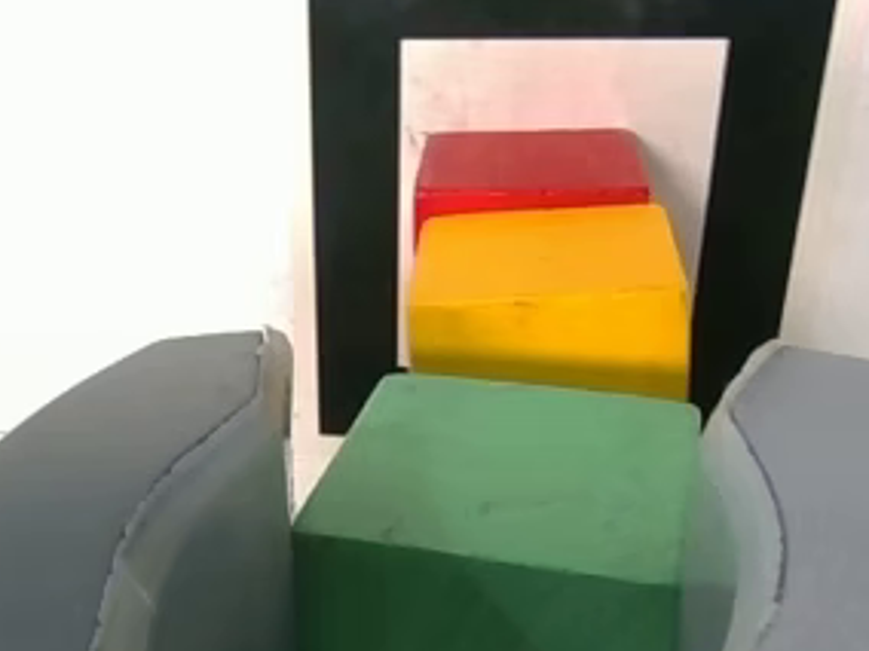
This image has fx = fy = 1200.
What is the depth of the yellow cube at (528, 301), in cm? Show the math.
Actual size ≈ 3.9 cm
Endpoints: (408, 301), (686, 301)
Size in the image = 686 - 408 = 278 px
Distance = focal length · actual size / size in the image = 1200 · 3.9 / 278 = 16.8 cm
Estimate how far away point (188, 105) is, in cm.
24.6
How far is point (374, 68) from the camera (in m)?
0.236
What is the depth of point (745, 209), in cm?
23.7
